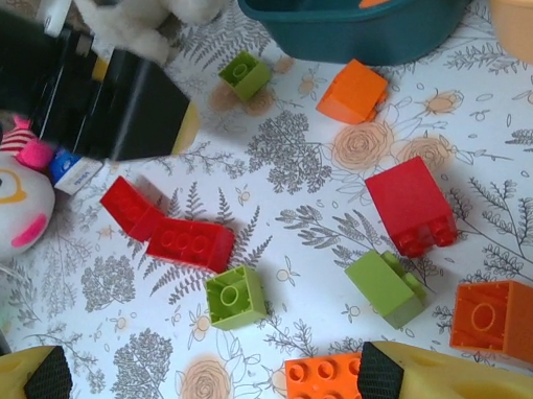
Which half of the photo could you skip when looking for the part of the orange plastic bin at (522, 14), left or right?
Left.
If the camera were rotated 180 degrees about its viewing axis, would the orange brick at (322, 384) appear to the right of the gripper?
No.
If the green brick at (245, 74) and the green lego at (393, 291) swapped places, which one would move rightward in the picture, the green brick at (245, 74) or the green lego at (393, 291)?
The green brick.
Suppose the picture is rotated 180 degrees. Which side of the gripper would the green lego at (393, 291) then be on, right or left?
Left.
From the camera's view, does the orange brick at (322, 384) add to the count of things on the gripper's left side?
No.
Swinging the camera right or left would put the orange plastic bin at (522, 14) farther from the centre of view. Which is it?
Left.
